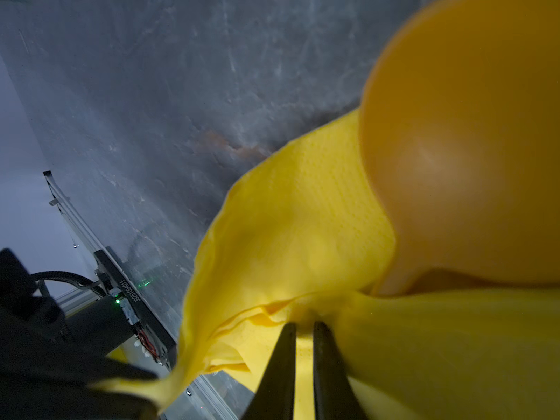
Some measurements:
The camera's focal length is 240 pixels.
checking depth order, the surface at (293,198) or the surface at (179,160) nearer the camera?
the surface at (293,198)
How much is the distance from the surface at (367,366) to the surface at (341,151)? I need it in millimetres. Roughly is fine.
approx. 58 millimeters
Of the two, the surface at (367,366) and the surface at (255,293), which is closest to the camera?
the surface at (367,366)
From this vantage point, how far off is the surface at (40,258)? I need it in millimetres. Roughly is fine.
approx. 547 millimeters
The surface at (164,335) farther than the surface at (341,151) by? I need it in millimetres. Roughly is fine.
approx. 237 millimeters
Give an estimate of the distance between the surface at (164,335) and the surface at (293,198). I need it in millimetres. Roughly is fine.
approx. 295 millimeters
